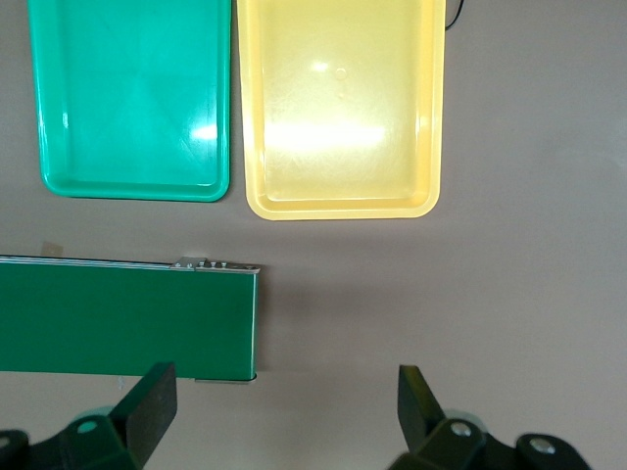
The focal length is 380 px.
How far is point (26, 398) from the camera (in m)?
0.582
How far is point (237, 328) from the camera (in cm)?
50.3
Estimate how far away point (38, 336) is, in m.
0.495
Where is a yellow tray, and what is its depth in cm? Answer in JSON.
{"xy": [343, 73], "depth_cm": 51.8}
